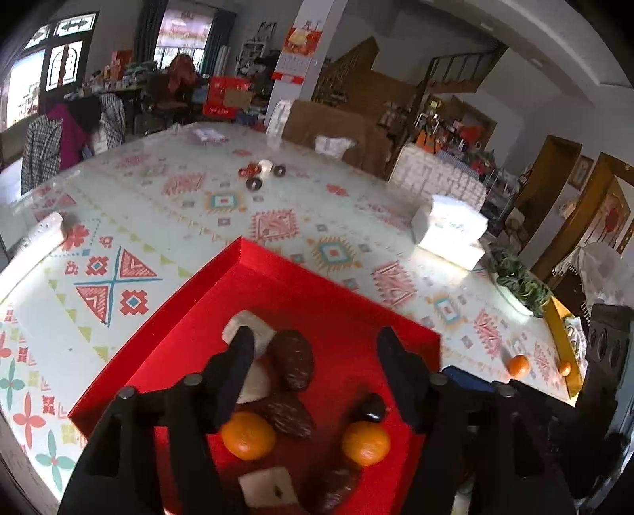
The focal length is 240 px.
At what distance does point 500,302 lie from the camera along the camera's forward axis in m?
0.38

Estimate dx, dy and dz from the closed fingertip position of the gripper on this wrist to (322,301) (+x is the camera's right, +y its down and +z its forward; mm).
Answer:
(6, 0, 114)

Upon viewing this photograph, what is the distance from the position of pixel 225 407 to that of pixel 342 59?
4.08 m

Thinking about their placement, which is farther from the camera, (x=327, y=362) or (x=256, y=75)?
(x=256, y=75)

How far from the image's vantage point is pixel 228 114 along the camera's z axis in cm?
208.8

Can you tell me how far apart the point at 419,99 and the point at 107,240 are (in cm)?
345.2

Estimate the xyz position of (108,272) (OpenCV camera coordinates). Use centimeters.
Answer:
(-22.0, 0.6, 18.9)

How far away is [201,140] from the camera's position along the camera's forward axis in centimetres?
51.9

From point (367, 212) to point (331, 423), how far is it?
0.38 metres

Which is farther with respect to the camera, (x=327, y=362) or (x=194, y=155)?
(x=194, y=155)

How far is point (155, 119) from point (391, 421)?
3417 millimetres

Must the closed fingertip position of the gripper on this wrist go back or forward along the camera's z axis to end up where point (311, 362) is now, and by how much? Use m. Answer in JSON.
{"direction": "forward", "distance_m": 0.045}

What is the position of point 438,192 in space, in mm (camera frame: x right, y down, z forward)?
(465, -283, 819)

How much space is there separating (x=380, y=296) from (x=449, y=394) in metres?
0.23

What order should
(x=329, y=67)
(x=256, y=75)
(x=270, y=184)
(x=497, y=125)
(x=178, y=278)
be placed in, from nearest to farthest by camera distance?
(x=178, y=278)
(x=270, y=184)
(x=256, y=75)
(x=329, y=67)
(x=497, y=125)

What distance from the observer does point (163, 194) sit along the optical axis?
0.31 meters

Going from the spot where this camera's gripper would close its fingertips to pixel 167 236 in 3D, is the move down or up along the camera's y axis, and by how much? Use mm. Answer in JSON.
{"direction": "up", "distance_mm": 72}

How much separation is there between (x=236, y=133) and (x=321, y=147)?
31.9cm

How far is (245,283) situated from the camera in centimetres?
23.8

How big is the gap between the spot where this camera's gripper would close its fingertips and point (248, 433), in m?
0.08

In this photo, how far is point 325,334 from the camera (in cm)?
22.3

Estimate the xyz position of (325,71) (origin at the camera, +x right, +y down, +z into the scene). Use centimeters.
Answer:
(13.1, -273.4, 260.8)

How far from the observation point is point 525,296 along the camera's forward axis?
0.37 m

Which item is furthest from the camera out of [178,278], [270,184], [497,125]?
[497,125]

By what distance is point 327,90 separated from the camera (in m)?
2.96

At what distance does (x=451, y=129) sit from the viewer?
2.32 m
